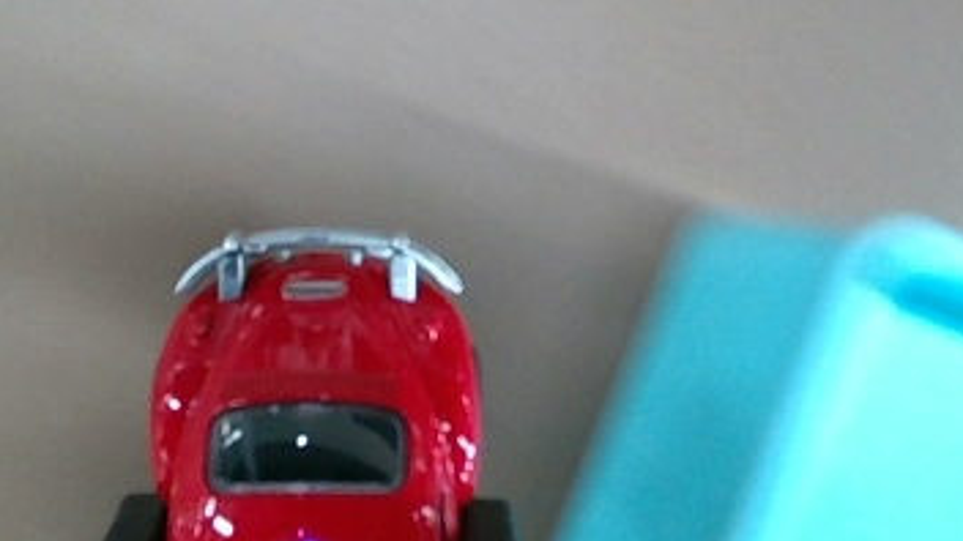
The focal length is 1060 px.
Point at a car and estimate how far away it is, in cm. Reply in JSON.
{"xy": [315, 416], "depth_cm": 13.0}
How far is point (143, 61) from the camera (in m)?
0.274
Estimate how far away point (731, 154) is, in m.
0.292
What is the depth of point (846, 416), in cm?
30.0
